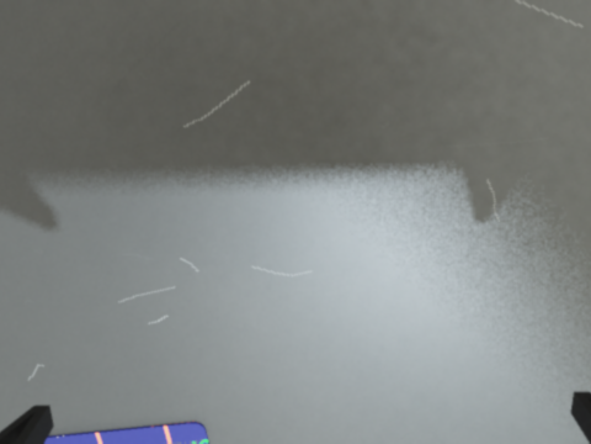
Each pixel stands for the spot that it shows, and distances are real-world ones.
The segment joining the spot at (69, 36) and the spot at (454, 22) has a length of 3 inches.
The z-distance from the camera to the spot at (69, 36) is 5 inches.
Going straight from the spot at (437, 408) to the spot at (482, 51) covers 4 inches.
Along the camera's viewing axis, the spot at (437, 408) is 7 inches out.
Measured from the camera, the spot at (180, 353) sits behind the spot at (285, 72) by 1 inch.
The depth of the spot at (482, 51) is 5 inches.
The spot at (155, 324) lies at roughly 6 inches from the camera.
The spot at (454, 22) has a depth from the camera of 5 inches.
